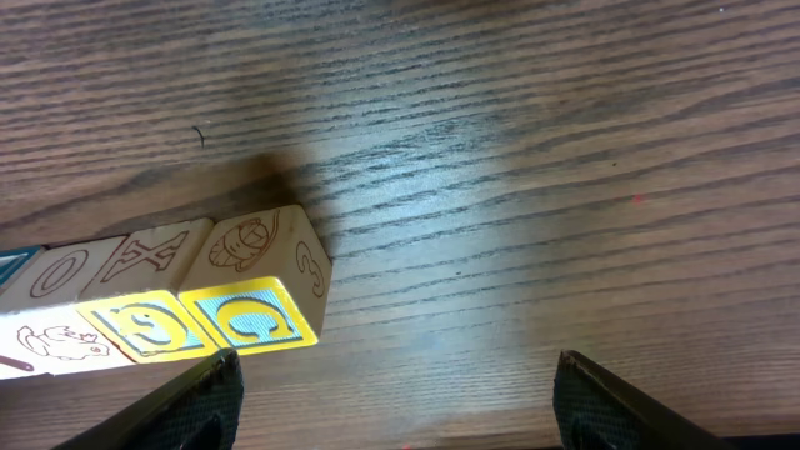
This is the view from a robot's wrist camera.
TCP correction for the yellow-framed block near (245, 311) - left: 40 millimetres, then up: 4 millimetres
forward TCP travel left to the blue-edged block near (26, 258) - 43 millimetres
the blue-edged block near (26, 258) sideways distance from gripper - left: 122 millimetres
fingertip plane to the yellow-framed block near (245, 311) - 17 millimetres
